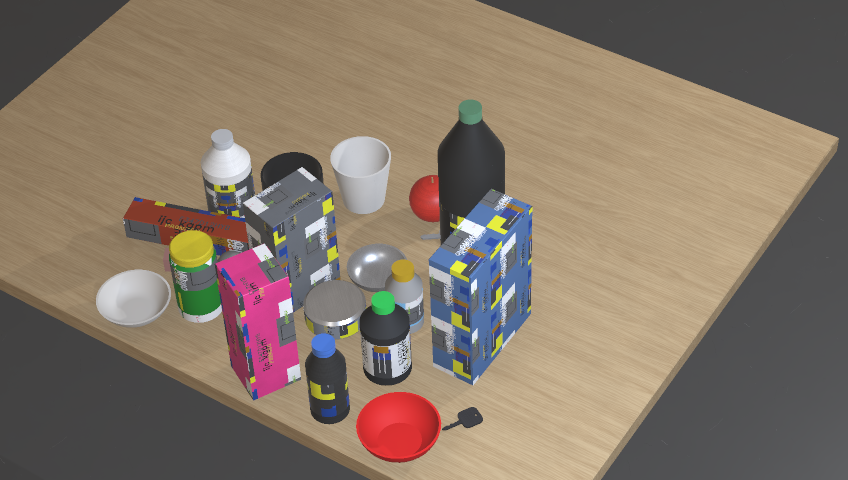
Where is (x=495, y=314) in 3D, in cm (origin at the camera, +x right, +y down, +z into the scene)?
(9.3, 9.7, 243.8)

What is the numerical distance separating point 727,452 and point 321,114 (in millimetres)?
1004

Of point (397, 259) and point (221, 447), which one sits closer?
point (397, 259)

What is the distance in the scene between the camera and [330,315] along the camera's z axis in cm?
251.5

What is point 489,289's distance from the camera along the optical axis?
2.386 m

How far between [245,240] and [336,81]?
1.306 ft

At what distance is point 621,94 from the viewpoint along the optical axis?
286.1 cm

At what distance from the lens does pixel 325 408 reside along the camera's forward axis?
240.7 cm

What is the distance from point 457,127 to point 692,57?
175.9 centimetres

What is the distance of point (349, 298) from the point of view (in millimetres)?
2536

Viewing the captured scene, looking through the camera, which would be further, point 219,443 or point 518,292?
point 219,443

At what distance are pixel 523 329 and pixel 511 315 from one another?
0.170ft

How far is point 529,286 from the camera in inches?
98.68

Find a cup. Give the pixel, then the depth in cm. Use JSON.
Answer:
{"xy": [361, 173], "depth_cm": 272.3}

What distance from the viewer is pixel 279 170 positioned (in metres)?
2.653

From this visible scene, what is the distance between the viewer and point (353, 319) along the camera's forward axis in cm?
251.3

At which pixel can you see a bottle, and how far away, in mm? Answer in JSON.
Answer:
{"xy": [407, 292], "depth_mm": 2480}

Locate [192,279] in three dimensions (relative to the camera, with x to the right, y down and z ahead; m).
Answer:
(-0.308, 0.053, 2.491)

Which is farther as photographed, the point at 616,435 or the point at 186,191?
the point at 186,191
